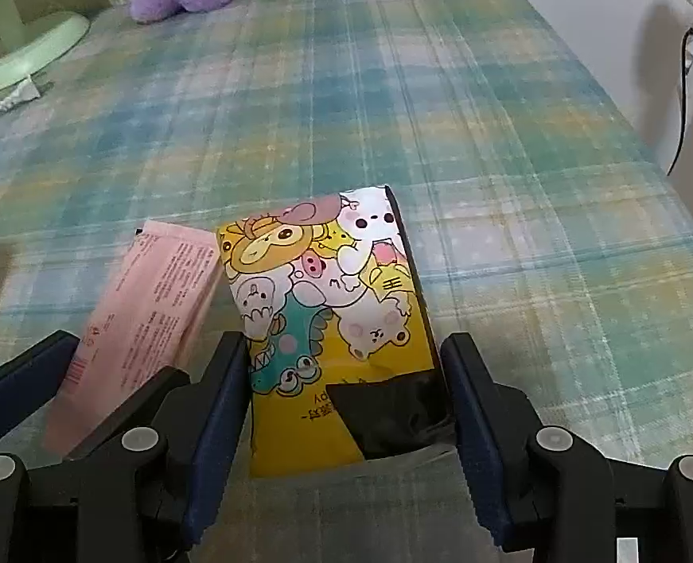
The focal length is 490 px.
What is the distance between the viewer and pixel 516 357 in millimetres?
193

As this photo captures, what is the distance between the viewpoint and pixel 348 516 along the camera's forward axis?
16.4 centimetres

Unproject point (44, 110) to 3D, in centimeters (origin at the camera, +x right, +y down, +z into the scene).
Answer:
(-28.3, -15.0, 37.3)

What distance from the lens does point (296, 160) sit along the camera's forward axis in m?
0.281

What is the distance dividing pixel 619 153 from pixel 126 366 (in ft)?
0.922

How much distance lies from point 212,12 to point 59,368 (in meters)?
0.442

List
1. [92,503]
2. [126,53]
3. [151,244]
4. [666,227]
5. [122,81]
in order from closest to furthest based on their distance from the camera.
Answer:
[92,503], [151,244], [666,227], [122,81], [126,53]

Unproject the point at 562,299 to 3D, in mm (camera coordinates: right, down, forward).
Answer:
(97, 10, 206)

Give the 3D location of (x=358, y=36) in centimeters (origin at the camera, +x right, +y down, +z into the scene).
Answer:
(1.0, -20.3, 37.2)

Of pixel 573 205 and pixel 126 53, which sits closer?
pixel 573 205

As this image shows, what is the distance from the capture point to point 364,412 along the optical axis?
0.341 ft

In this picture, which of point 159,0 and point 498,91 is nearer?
point 498,91

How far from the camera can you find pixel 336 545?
15.7 centimetres

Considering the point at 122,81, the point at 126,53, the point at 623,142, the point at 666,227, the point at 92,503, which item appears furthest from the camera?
the point at 126,53

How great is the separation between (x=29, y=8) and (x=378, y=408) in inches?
28.93

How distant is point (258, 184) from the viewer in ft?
0.895

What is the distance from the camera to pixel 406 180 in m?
0.262

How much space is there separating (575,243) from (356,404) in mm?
167

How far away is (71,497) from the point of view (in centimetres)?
6.8

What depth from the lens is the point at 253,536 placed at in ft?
0.530

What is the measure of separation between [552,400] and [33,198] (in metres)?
0.340

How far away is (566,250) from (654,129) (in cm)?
72.6

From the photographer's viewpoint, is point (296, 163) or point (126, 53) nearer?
point (296, 163)
